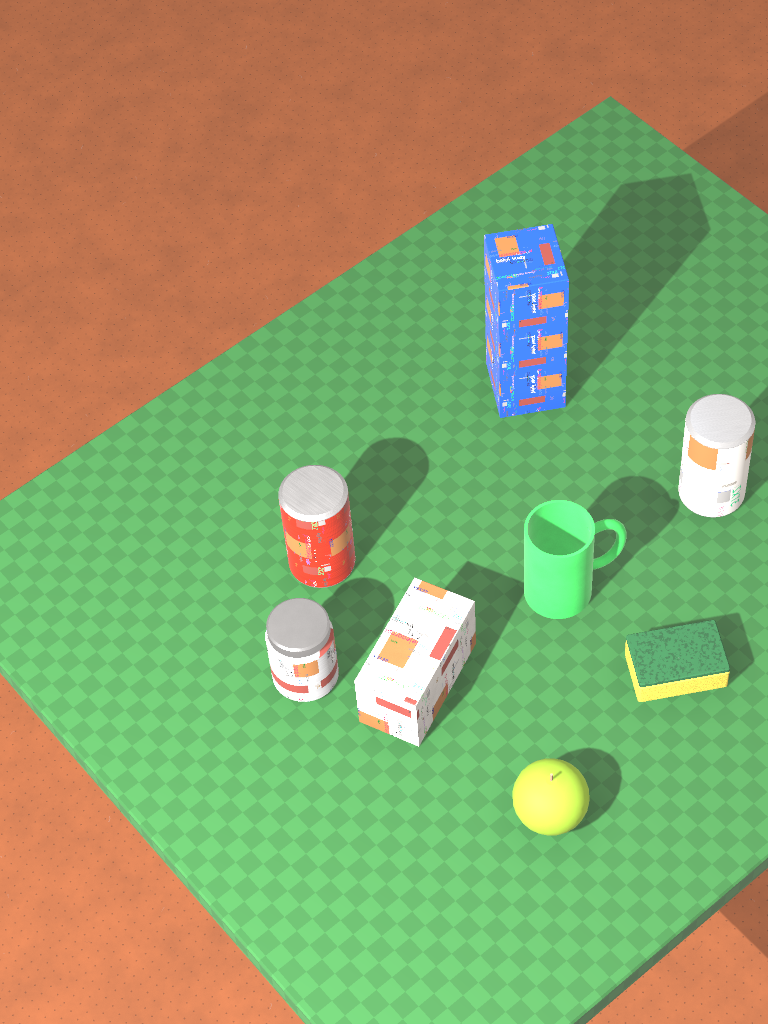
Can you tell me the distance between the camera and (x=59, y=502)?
2.194 meters

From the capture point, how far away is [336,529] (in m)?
2.044

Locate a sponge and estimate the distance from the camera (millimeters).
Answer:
(677, 660), 2012 millimeters

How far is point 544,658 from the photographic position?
81.10 inches

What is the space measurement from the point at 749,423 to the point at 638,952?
1.689 ft

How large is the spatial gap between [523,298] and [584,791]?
48.3 cm

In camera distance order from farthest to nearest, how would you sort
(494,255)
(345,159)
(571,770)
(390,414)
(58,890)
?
(345,159)
(58,890)
(390,414)
(494,255)
(571,770)

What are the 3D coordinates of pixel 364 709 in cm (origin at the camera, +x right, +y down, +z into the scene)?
(-1.8, 18.3, 200.4)

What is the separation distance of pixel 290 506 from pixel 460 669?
0.225 metres

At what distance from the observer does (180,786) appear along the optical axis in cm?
200.1

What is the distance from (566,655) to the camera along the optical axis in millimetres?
2061

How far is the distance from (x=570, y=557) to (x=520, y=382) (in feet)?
0.840

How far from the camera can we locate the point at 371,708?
1996mm

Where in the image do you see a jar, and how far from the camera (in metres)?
(301, 650), 1.969 metres

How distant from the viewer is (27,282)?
3629 mm

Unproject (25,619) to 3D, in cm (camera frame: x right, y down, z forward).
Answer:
(-35.1, 10.5, 211.5)

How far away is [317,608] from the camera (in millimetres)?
1993

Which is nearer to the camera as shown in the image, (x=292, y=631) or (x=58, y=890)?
(x=292, y=631)
